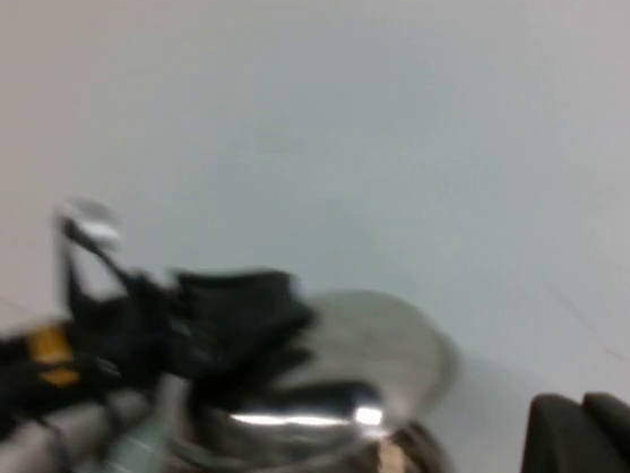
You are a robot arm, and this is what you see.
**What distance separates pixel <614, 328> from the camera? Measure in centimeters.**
Roughly 52.0 cm from the viewpoint.

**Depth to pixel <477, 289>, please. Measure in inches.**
Pixel <477, 289> sits about 22.8 in away.

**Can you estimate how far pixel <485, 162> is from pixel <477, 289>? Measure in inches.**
~4.3 in

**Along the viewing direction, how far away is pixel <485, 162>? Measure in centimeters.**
53.7 cm.

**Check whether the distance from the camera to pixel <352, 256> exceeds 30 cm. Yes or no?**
yes

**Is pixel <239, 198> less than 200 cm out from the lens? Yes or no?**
yes

